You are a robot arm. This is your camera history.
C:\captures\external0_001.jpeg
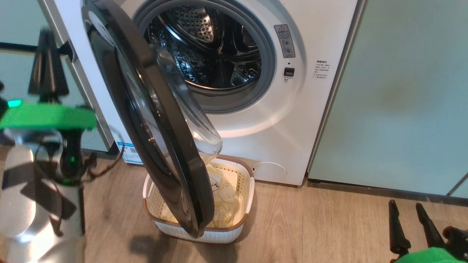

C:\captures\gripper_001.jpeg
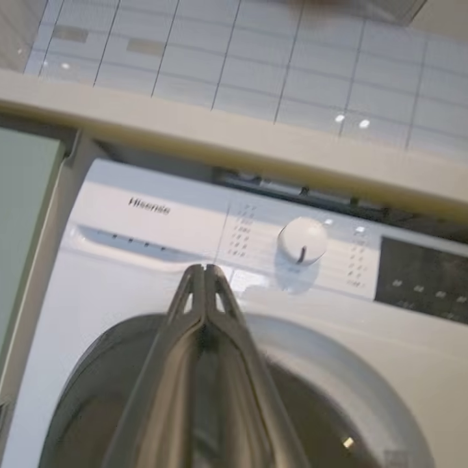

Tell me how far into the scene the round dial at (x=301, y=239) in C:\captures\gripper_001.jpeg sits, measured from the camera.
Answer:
approx. 14.1 inches
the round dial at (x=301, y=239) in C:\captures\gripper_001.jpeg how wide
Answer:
approx. 2.1 inches
